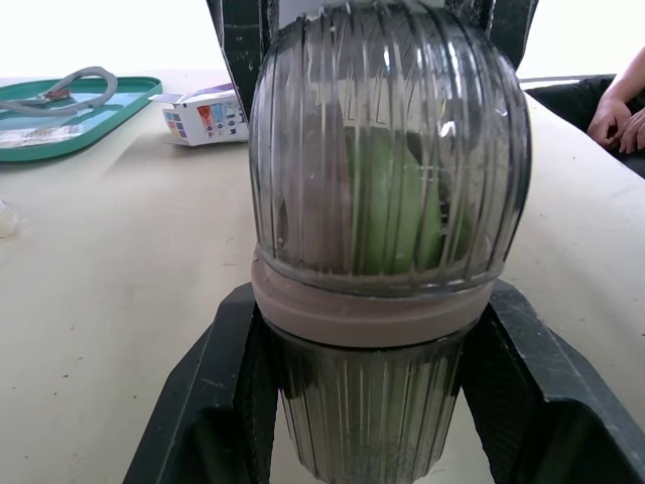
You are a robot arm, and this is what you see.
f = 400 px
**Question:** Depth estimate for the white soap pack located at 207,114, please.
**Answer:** 311 mm

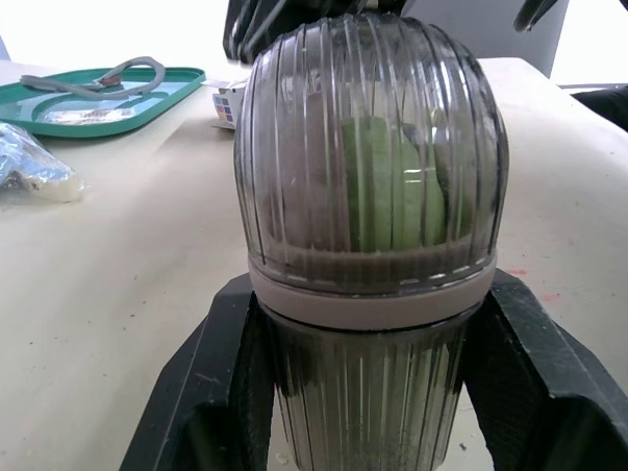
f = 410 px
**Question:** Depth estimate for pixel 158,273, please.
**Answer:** 204 mm

